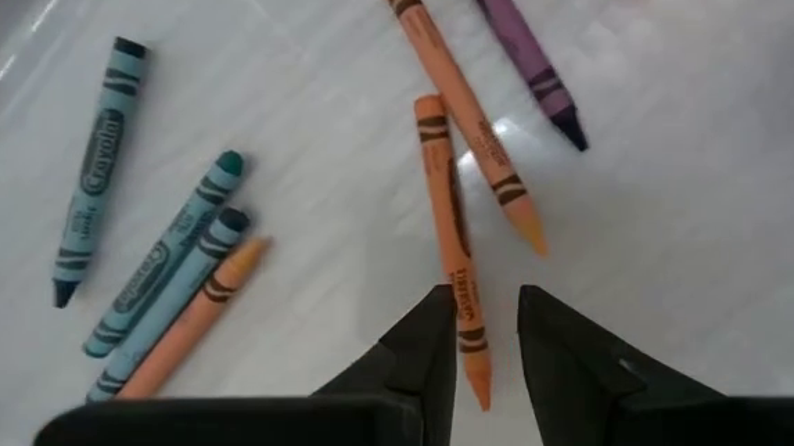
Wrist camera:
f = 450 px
To make the centring error on the purple crayon at x=528, y=53 worse, should the camera be rotated right or left?
Answer: Left
If a pan meant to centre the purple crayon at x=528, y=53 went the wrong way, which edge of the view would the purple crayon at x=528, y=53 drift toward, right or left?
Answer: Right
